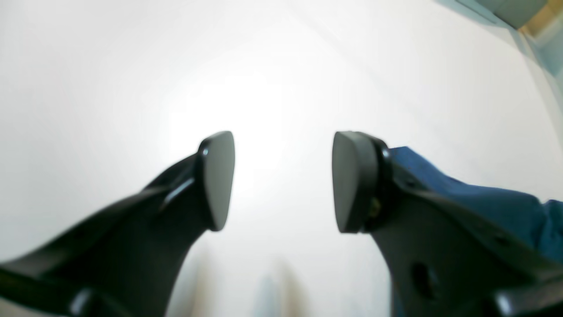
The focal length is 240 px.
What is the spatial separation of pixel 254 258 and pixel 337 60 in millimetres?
240

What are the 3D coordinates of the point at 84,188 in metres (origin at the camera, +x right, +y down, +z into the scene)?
(-0.129, 0.017, 0.150)

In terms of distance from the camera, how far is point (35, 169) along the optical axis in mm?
147

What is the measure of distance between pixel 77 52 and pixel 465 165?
39.3 centimetres

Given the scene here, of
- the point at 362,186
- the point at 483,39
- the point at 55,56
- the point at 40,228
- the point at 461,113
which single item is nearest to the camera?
the point at 362,186

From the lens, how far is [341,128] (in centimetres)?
23.8

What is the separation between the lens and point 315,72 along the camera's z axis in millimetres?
266

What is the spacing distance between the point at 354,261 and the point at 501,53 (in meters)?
0.539

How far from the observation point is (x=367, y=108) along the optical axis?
26.3 centimetres

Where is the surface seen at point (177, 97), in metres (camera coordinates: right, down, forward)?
(-0.091, -0.053, 0.200)

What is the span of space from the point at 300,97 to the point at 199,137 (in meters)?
0.108

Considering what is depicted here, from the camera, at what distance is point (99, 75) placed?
0.619 ft

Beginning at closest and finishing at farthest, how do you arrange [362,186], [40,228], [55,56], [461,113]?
[362,186] < [40,228] < [55,56] < [461,113]

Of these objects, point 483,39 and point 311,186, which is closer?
point 311,186

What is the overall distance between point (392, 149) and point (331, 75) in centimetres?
10.5

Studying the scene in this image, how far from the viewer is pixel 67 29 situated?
0.654ft

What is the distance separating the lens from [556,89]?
1.534ft

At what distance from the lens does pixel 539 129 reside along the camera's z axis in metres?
0.362

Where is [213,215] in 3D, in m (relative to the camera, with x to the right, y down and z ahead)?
(-0.027, 0.020, 0.088)

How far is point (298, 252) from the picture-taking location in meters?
0.171

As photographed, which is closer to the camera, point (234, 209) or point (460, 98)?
point (234, 209)

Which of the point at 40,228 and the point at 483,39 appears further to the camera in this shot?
the point at 483,39

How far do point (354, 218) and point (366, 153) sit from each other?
0.023 meters
